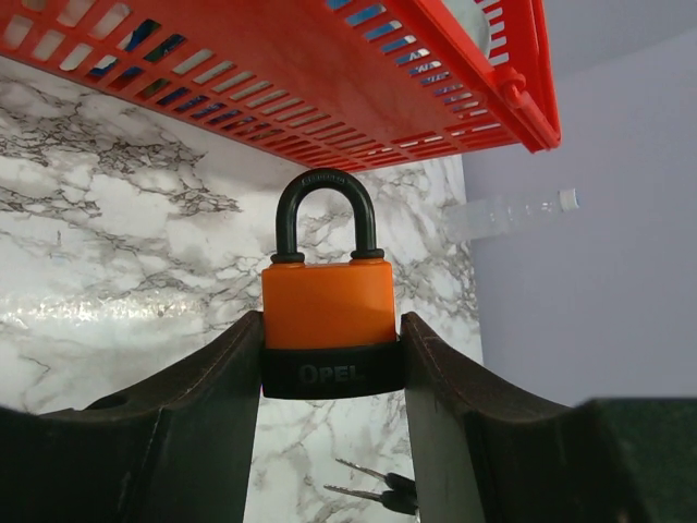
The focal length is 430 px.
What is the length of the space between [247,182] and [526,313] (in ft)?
1.99

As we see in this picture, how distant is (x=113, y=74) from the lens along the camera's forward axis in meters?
0.27

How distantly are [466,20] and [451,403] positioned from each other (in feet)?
1.20

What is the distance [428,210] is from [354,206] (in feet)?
1.90

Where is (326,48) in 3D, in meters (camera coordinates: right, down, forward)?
(-0.014, -0.124, 0.240)

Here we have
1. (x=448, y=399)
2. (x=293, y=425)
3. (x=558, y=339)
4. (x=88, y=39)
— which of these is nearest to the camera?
(x=448, y=399)

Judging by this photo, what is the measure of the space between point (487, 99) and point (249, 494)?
0.35 metres

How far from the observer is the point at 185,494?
7.3 cm

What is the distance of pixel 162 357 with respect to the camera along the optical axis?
1.016ft

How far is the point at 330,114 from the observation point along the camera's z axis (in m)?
0.33

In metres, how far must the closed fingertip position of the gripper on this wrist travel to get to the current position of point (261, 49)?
0.18

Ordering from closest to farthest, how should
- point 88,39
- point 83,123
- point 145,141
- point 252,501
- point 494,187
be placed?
point 88,39
point 83,123
point 145,141
point 252,501
point 494,187

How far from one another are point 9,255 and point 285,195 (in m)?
0.21

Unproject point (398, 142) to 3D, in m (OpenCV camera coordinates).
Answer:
(0.042, -0.113, 0.387)

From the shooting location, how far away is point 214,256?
357mm

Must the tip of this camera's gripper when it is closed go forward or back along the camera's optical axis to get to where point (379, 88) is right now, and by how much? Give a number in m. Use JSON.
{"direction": "forward", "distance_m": 0.139}

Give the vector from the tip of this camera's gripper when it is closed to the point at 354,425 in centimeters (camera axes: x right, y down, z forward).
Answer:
(1.0, 15.7, 32.3)

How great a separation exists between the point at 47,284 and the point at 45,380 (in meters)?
0.06

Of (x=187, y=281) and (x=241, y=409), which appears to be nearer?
(x=241, y=409)

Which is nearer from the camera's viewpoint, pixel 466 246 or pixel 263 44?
pixel 263 44

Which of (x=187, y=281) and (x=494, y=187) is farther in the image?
(x=494, y=187)

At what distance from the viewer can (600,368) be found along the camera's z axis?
71.9 cm

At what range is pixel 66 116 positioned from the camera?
0.28 meters

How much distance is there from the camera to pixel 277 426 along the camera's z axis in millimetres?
386

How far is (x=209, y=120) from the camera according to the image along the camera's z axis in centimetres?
34.8

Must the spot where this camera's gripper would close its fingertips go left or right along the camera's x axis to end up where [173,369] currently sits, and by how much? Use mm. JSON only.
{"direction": "left", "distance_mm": 33}

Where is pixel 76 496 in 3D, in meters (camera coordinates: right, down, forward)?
(-0.032, 0.027, 0.050)
